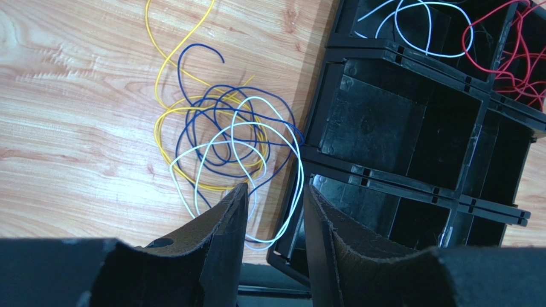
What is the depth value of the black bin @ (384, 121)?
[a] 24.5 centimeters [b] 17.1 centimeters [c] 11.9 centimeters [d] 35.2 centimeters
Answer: [d]
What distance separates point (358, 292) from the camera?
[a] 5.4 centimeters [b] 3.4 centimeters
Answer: [a]
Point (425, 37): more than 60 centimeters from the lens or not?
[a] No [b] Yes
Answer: [a]
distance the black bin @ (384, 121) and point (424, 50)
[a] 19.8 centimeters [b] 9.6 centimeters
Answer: [b]
